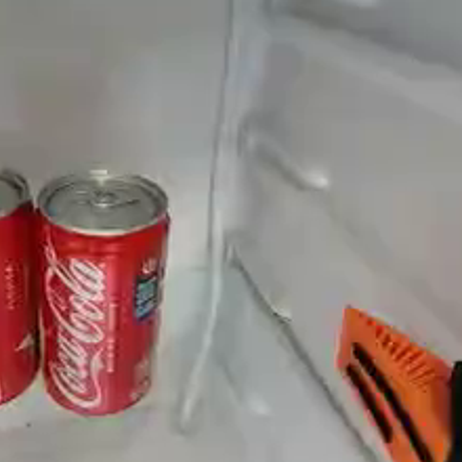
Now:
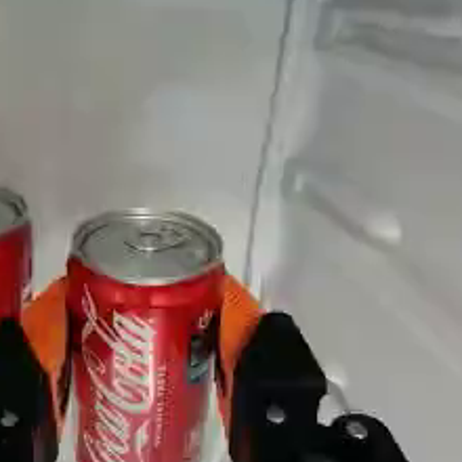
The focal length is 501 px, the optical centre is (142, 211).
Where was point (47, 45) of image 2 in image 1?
[14, 22]
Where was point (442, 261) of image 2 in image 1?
[358, 203]
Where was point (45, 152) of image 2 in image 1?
[19, 120]
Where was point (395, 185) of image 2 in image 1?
[325, 139]
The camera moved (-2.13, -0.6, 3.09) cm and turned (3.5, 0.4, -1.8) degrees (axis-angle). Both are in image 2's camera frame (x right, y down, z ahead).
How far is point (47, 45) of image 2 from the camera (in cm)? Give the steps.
Match in image 1: (14, 22)
Lens distortion: small
Without the rotation = (14, 22) rotated by (-3.5, -0.4, 1.8) degrees = (18, 52)
Parallax in x = 18 - 47 = -29 px
Pixels from centre = 18 - 142 = -124 px
Depth = (focal length * move right - pixels from centre * move ahead) / parallax = (501 * (-2.13) - (-124) * 3.09) / (-29) = (-1067.13 - (-383.16)) / (-29) = -683.97 / (-29) = 23.6 cm
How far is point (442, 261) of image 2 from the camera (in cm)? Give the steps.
Match in image 1: (358, 203)
Lens distortion: small
Without the rotation = (358, 203) rotated by (-3.5, -0.4, 1.8) degrees = (354, 240)
Parallax in x = 354 - 442 = -88 px
Pixels from centre = 354 - 142 = 212 px
Depth = (focal length * move right - pixels from centre * move ahead) / parallax = (501 * (-2.13) - 212 * 3.09) / (-88) = (-1067.13 - 655.08) / (-88) = -1722.21 / (-88) = 19.6 cm
